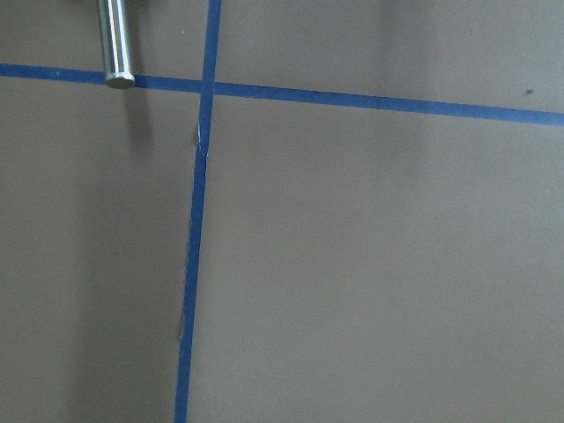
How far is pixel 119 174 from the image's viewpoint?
0.325 metres

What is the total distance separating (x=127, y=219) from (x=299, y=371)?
18.5 centimetres

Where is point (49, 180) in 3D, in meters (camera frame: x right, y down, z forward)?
(-0.185, -0.024, 0.323)

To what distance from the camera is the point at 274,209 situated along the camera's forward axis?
0.329m

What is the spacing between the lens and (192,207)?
32.7 cm

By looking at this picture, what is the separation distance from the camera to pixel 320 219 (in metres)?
0.330

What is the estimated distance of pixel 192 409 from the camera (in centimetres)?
33.0

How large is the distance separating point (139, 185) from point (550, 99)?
0.341m

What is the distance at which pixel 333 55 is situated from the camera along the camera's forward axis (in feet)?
1.074

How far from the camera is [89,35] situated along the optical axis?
1.056ft

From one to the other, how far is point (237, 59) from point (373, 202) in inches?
6.22

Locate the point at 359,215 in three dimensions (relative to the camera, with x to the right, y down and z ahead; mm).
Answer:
(62, 4, 331)

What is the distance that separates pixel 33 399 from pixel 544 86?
1.596ft

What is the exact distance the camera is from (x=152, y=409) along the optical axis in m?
0.329

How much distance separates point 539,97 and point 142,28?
326 millimetres

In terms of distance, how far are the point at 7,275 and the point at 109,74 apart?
0.612 ft

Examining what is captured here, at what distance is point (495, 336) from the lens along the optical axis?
0.336 meters

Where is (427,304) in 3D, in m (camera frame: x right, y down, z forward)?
(0.118, 0.077, 0.334)
